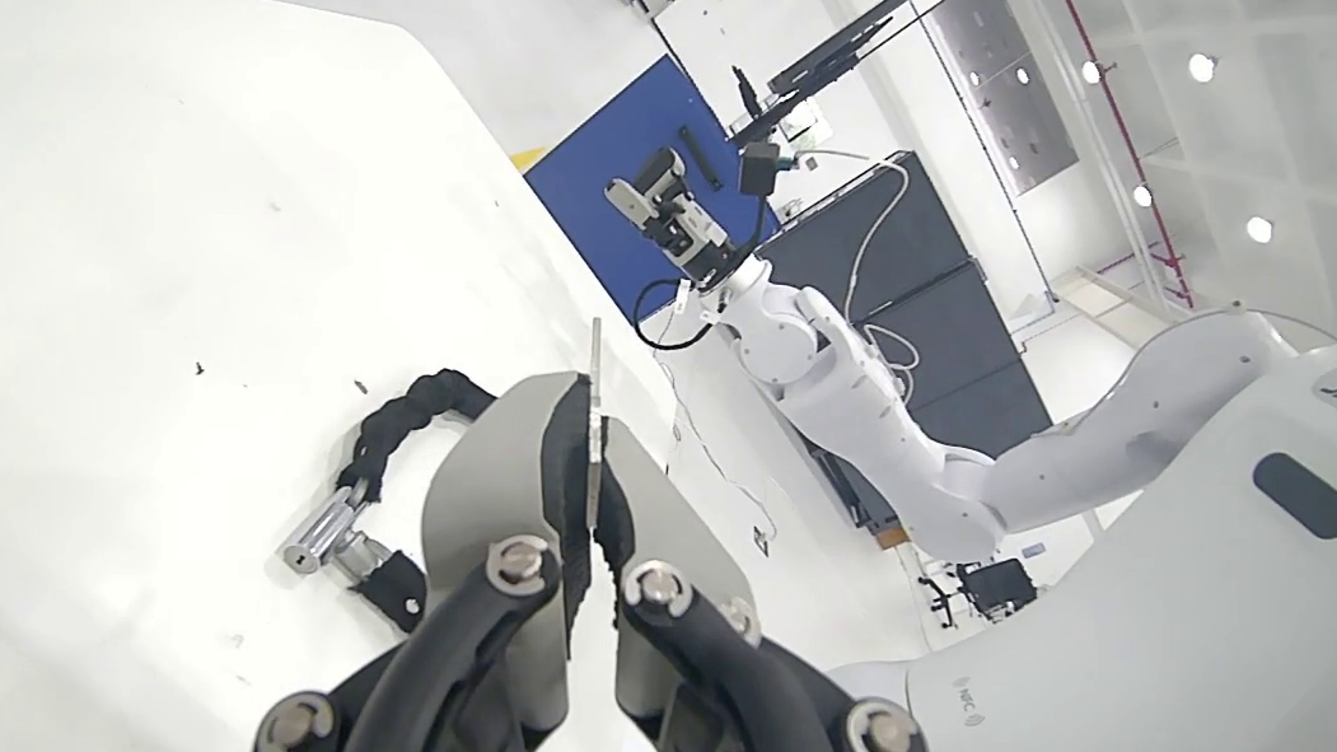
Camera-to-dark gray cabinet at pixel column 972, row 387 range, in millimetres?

About 3677 mm

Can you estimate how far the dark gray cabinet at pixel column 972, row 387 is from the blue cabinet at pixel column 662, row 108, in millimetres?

About 3355 mm

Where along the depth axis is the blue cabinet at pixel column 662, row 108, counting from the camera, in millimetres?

About 1181 mm

